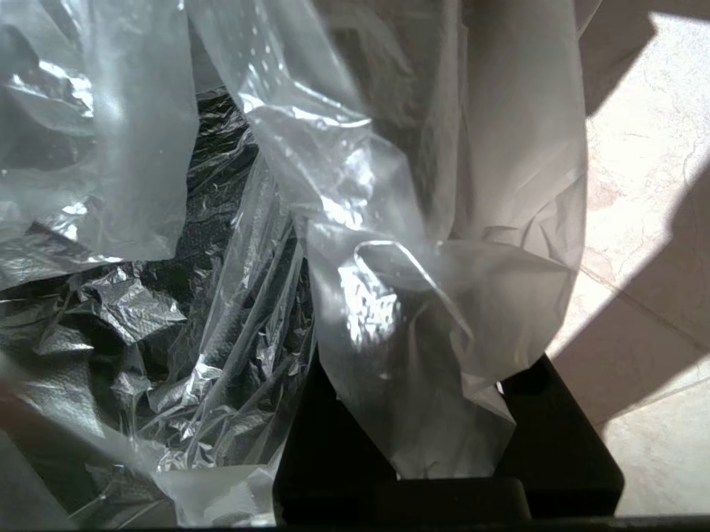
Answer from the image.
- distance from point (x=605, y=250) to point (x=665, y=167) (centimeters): 8.1
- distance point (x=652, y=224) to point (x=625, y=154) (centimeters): 6.0
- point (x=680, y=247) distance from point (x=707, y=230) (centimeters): 2.2
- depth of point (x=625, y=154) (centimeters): 30.0
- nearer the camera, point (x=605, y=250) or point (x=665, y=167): point (x=665, y=167)
